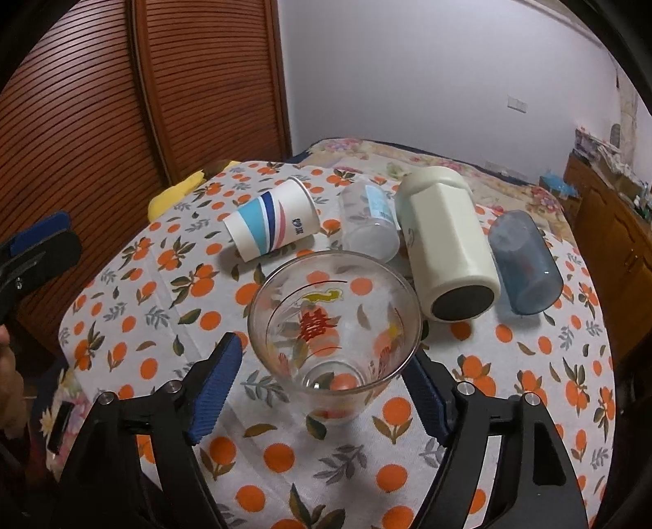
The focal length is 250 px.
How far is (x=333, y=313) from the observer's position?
5.01 inches

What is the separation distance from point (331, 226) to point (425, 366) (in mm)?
234

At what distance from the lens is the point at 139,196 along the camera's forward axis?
2.053 feet

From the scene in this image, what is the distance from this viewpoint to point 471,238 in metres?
0.17

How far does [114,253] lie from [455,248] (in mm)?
857

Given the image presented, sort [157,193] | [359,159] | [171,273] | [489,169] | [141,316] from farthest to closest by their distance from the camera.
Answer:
1. [489,169]
2. [359,159]
3. [157,193]
4. [171,273]
5. [141,316]

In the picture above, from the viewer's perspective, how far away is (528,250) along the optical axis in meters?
0.19

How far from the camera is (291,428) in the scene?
0.14m

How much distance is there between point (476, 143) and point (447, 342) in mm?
2080

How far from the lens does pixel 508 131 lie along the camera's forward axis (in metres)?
1.39

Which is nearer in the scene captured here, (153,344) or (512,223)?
(153,344)

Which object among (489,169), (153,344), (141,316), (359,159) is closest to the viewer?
(153,344)

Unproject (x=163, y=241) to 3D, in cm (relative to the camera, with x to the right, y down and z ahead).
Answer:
(-22.3, -3.3, 29.4)

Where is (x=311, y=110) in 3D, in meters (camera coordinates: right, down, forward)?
(-0.119, -1.388, 1.969)

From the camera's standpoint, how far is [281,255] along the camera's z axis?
26.6 centimetres

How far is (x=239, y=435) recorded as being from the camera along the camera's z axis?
13.8 centimetres

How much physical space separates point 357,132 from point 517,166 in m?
1.43

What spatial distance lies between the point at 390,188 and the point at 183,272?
31.3 centimetres

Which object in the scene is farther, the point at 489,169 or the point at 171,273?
the point at 489,169

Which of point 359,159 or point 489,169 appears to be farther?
point 489,169

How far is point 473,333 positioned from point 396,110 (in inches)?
80.73

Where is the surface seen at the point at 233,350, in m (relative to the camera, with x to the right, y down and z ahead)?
(-0.039, 0.036, 0.098)

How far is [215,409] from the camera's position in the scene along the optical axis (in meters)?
0.07
